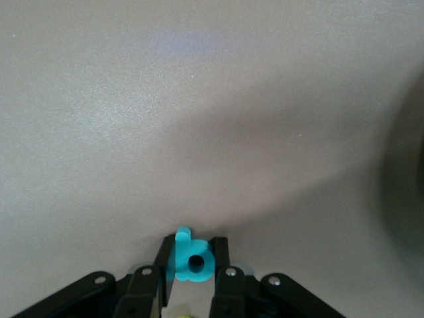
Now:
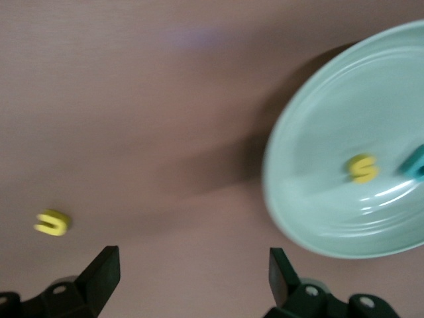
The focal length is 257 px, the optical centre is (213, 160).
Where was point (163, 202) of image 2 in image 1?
[260, 264]
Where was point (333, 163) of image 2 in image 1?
out of view
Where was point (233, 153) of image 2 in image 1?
[366, 174]
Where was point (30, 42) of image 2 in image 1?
[93, 48]
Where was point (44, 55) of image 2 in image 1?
[107, 61]
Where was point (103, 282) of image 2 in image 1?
on the gripper
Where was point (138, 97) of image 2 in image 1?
[227, 104]
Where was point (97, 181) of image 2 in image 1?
[163, 236]
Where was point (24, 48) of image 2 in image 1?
[84, 56]
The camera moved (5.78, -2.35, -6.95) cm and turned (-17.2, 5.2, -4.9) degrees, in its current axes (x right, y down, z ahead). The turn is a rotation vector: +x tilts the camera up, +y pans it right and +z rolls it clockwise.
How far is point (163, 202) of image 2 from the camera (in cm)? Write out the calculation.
In image 1: (260, 264)
Lens distortion: small
Without the rotation = (260, 264) rotated by (17.2, -5.2, 4.9) degrees = (228, 183)
Disparity in x = 228 − 163 = 65 px
Pixels from centre = 228 − 213 = 15 px
Depth = (focal length × move right − pixels from centre × move ahead) / disparity = (257 × 5.78 − 15 × (-6.95)) / 65 = (1485.46 − (-104.25)) / 65 = 1589.71 / 65 = 24.5 cm
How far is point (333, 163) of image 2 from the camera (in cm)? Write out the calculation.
In image 1: out of view, so can't triangulate
Estimated depth ≈ 21.7 cm
